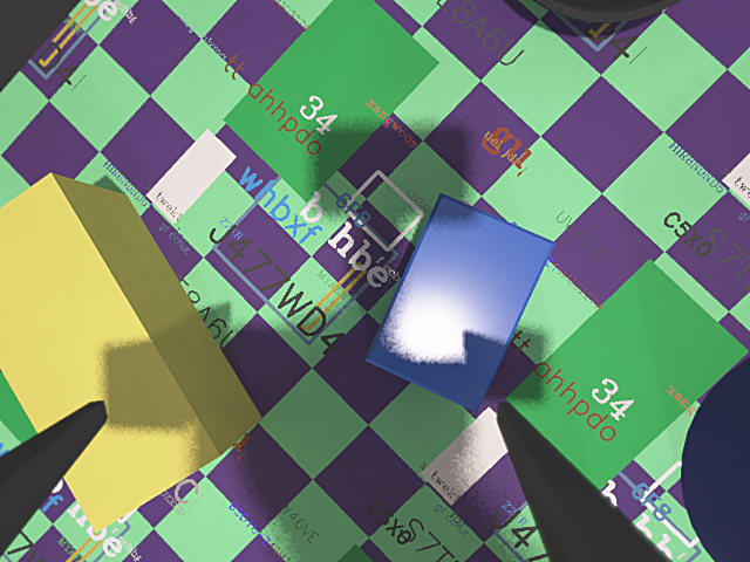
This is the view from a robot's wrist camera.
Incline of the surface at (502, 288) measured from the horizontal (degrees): 0
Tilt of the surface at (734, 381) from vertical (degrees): 0
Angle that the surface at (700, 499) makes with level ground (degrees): 90
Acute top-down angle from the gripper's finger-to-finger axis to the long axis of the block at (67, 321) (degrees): 57
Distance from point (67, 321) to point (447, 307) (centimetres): 12.8
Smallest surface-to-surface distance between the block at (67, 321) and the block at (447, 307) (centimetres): 5.6
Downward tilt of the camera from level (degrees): 85
